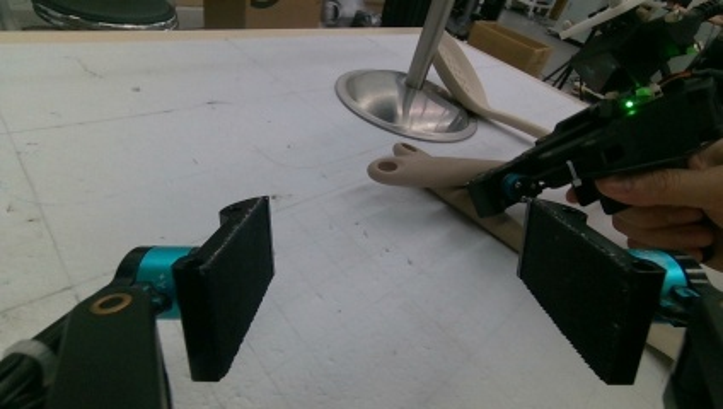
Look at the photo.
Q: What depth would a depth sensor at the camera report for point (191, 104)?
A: 28.6 cm
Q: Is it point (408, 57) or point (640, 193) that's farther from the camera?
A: point (408, 57)
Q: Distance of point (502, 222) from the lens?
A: 24.7 cm
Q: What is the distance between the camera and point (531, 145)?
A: 38.5 cm
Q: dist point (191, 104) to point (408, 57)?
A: 33.2 cm
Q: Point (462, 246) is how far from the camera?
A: 23.6 cm
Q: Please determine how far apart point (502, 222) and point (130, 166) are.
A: 23.5 cm
